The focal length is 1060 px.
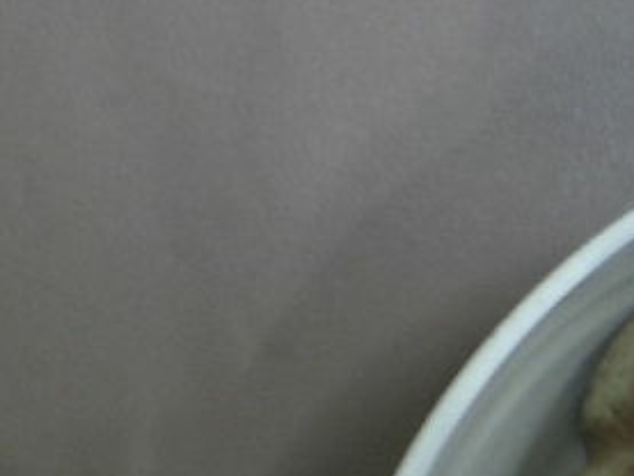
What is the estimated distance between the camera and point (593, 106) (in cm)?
18.2

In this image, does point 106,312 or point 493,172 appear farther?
point 493,172

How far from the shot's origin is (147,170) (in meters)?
0.16

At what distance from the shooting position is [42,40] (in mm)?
152

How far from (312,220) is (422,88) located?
28 mm

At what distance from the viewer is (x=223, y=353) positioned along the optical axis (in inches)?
6.31

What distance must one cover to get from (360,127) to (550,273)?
0.04 meters

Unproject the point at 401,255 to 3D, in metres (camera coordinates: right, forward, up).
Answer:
(0.013, 0.170, -0.003)

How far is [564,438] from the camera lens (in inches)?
6.38

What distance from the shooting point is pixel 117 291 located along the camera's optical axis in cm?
15.5

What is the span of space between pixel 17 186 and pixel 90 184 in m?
0.01

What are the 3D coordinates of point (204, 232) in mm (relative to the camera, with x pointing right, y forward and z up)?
(-17, 160, 1)

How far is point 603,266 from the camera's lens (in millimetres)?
166

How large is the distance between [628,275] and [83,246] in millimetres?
81

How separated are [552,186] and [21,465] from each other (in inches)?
3.73

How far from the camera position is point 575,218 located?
0.18 meters

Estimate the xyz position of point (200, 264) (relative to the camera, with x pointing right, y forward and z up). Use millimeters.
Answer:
(-17, 159, -4)

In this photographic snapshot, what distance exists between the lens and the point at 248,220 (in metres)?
0.16

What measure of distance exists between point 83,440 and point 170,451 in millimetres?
13
